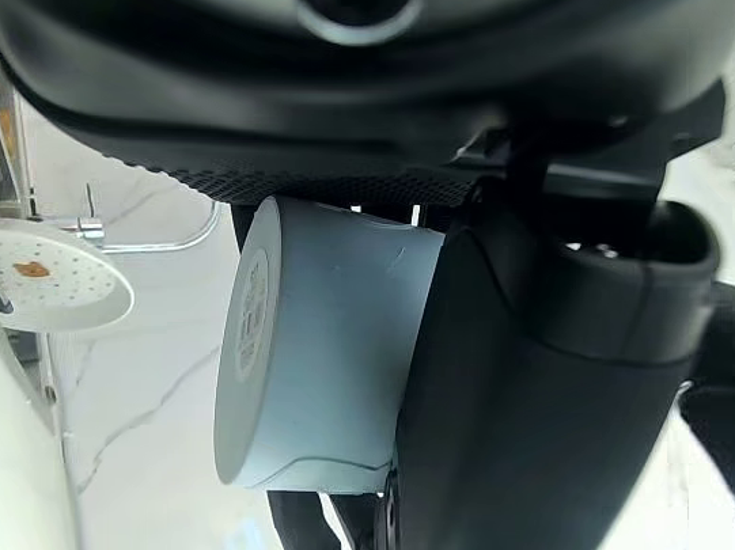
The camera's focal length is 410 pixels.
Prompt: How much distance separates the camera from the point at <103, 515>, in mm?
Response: The camera is 544 mm from the point at <103, 515>.

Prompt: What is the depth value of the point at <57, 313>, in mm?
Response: Looks like 469 mm.

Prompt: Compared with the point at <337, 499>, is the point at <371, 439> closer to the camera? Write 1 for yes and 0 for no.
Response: 1

